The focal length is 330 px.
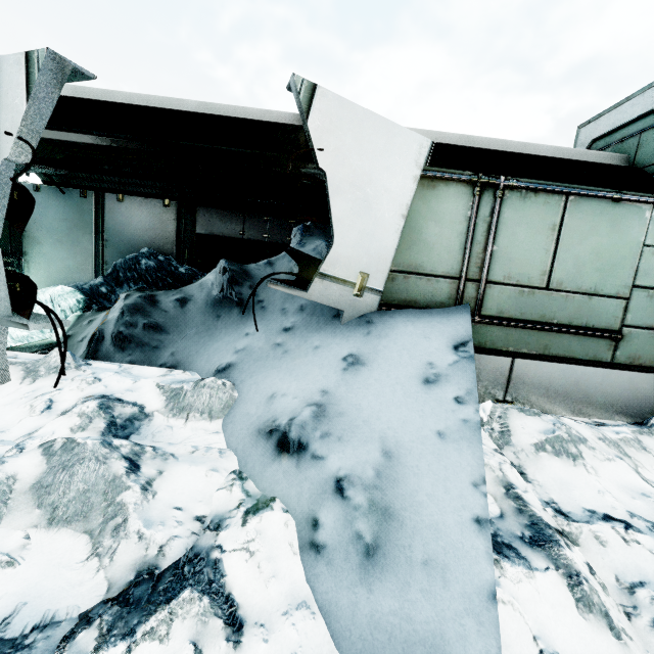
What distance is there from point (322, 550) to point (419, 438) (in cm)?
91

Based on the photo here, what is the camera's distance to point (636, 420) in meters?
3.77

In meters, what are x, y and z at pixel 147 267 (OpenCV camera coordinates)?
(-3.40, -1.13, 6.21)

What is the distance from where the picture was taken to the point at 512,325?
3.60 metres

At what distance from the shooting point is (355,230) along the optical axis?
3312 millimetres

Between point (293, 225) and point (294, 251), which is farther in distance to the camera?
point (293, 225)

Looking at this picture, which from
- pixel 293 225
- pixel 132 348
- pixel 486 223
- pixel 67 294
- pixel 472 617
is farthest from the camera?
pixel 293 225

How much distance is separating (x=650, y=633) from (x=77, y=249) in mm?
9720

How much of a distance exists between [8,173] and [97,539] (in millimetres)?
2607

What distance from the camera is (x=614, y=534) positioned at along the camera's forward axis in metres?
2.13

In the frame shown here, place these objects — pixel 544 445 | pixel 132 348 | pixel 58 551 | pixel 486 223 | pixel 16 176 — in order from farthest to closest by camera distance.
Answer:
pixel 132 348 → pixel 486 223 → pixel 544 445 → pixel 16 176 → pixel 58 551

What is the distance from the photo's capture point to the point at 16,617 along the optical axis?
146 cm

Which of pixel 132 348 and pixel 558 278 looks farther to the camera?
pixel 132 348

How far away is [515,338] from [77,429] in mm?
4169

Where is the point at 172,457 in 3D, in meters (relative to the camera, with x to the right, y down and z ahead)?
(-1.12, 0.94, 2.37)

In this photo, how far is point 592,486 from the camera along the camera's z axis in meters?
2.54

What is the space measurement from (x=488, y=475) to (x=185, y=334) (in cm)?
377

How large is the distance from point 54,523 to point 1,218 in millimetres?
2282

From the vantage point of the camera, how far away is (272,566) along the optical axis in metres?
1.72

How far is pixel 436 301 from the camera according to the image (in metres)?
3.56

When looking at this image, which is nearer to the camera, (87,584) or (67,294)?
(87,584)

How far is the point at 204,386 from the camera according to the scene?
308 cm

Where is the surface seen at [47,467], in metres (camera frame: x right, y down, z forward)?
(-1.74, 0.88, 2.04)
